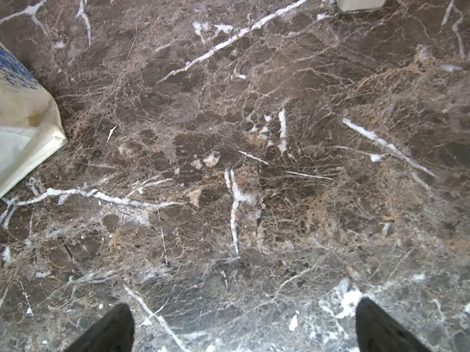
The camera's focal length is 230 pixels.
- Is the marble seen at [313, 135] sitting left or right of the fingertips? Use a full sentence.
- To bring the tool in line with the marble seen at [313, 135], nudge it right.
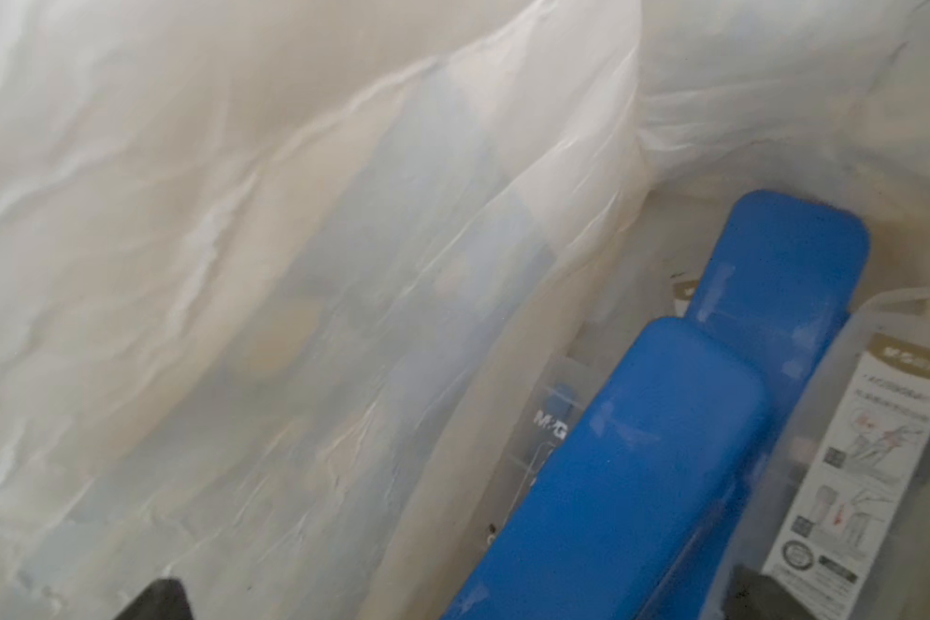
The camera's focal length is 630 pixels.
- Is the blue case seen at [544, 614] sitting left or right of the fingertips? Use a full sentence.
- To bring the tool in line with the blue case seen at [544, 614], nudge it right.
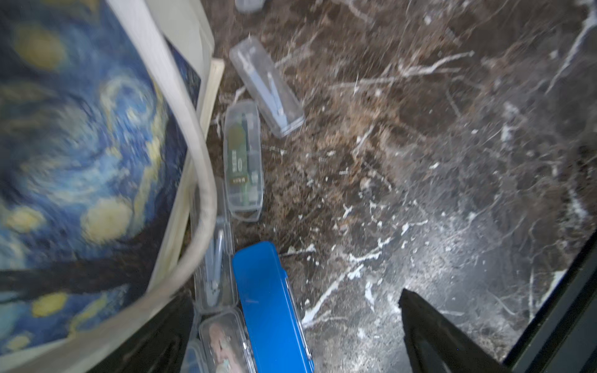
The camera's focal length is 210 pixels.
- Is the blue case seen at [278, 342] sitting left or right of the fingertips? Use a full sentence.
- To bring the tool in line with the blue case seen at [278, 342], nudge it left.
